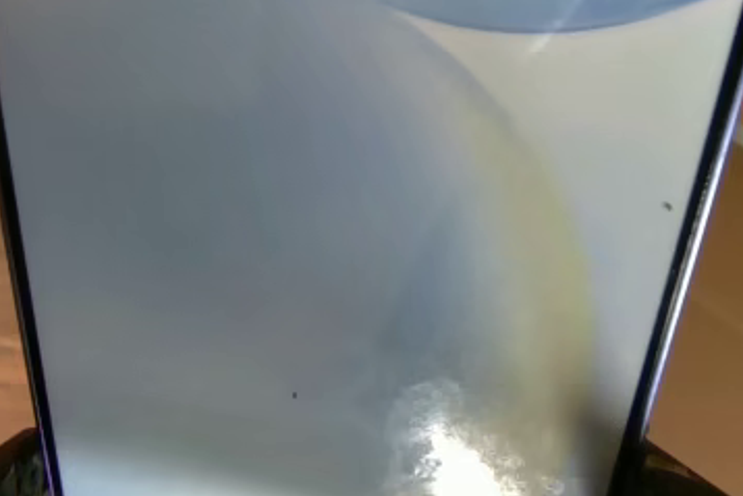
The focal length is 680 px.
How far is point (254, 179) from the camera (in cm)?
7.4
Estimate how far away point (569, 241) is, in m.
0.076
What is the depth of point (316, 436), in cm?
8.7
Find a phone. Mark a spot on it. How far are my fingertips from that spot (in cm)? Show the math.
Where the fingertips would meet: pixel (338, 465), depth ≈ 9.5 cm
Phone: pixel (364, 69), depth ≈ 6.9 cm
Forward = object depth − fingertip depth = 6.9 − 9.5 = -2.6 cm
Right of the fingertips ≈ 0.3 cm
Down from the fingertips ≈ -5.0 cm
Total distance = √(forward² + right² + down²) = √((-2.6)² + 0.3² + (-5.0)²) = 5.6 cm
